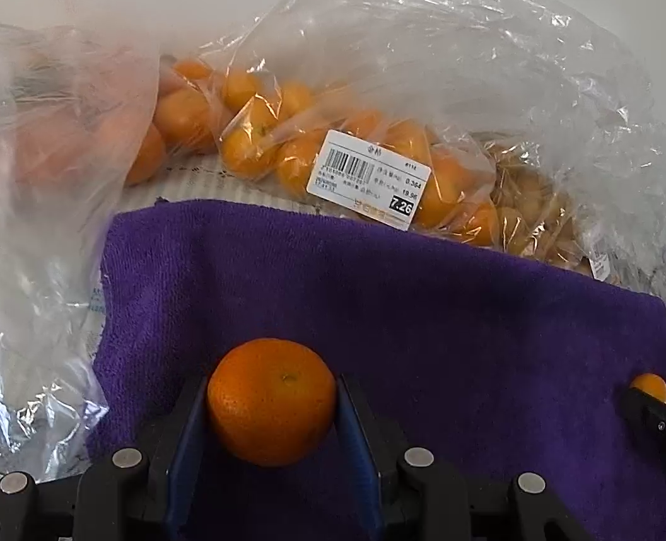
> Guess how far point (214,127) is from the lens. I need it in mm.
191 millimeters
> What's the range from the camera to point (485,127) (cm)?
23.1 centimeters
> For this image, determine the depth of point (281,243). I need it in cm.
14.3 centimeters
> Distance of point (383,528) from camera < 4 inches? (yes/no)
yes
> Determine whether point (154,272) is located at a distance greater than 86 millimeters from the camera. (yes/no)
yes
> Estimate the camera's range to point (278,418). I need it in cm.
9.5 centimeters
